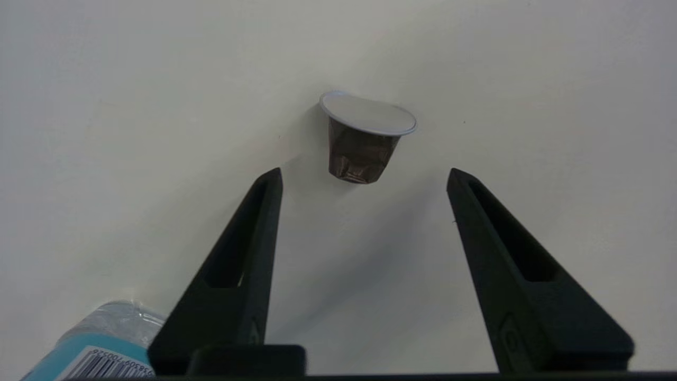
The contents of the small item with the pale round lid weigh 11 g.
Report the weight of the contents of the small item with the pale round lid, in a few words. 11 g
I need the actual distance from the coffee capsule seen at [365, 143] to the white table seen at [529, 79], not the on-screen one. Approximately 8.0 centimeters.
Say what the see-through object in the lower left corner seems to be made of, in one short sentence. It seems to be made of clear plastic.
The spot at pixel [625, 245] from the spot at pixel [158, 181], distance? My estimate is 22.0 centimeters.
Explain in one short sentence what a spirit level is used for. A spirit level is used to check whether a surface is horizontal or vertical.
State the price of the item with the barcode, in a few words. Can't tell from the photo.
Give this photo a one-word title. Capsule
